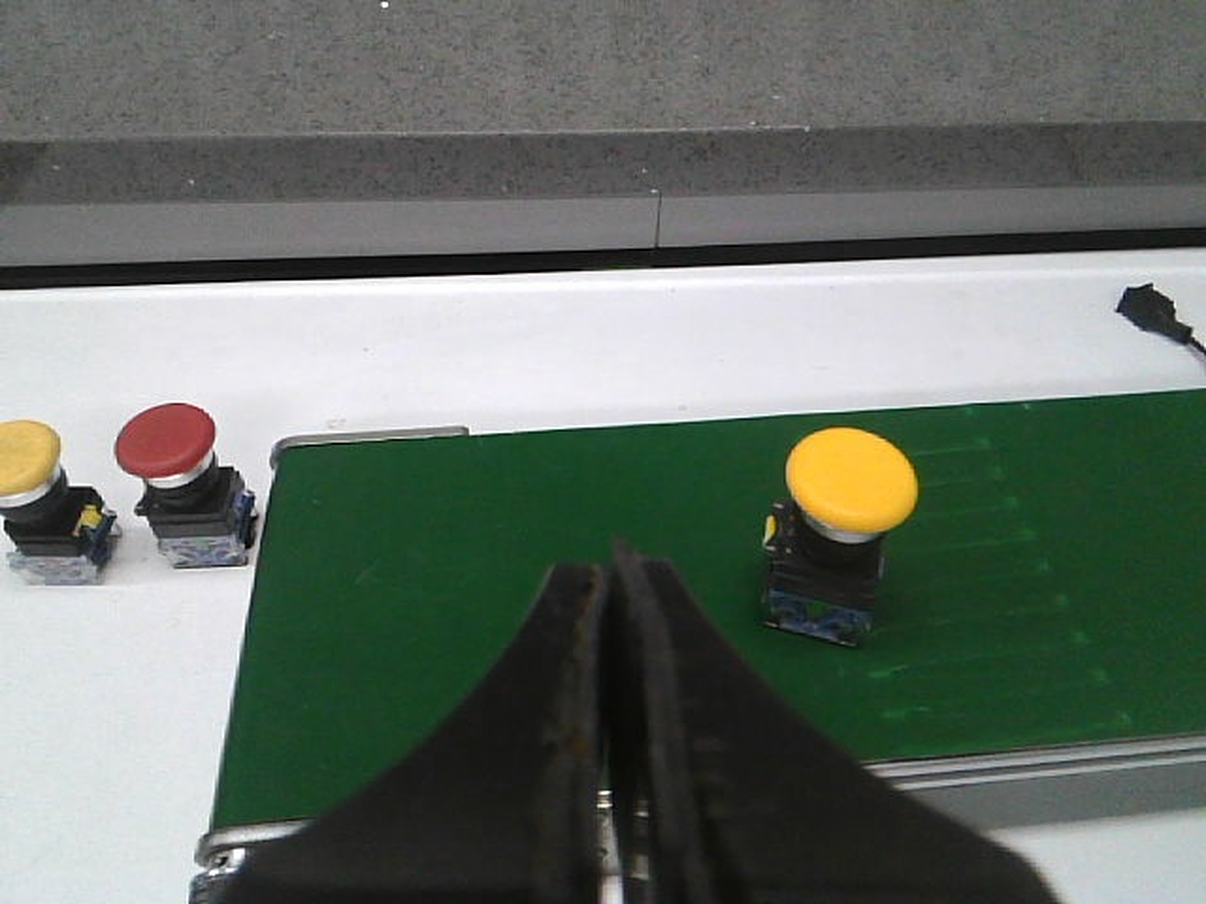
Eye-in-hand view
How far should the jaws open to grab the yellow button seen at (852, 479)? Roughly is fine.
about 4 centimetres
Now determine: the yellow button seen at (852, 479) or the red button seen at (164, 441), which is farther from the camera?
the red button
